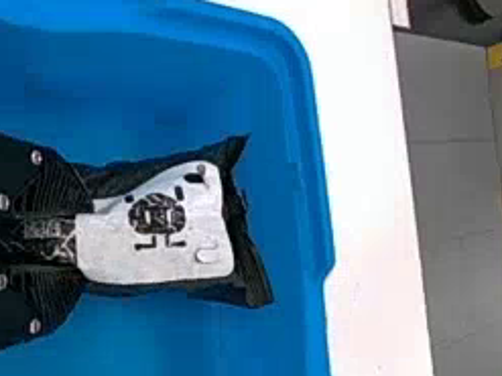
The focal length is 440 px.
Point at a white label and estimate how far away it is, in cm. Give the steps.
Pixel: (151, 236)
Endpoints: (77, 231), (222, 218)
Apparent size = √((222 − 77)² + (231 − 218)²) = 146 px
True size ≈ 6.2 cm
Distance = focal length × true size / apparent size = 440 × 6.2 / 146 = 18.7 cm
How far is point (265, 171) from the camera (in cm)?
21.9
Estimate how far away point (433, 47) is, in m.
1.73
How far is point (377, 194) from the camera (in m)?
0.35
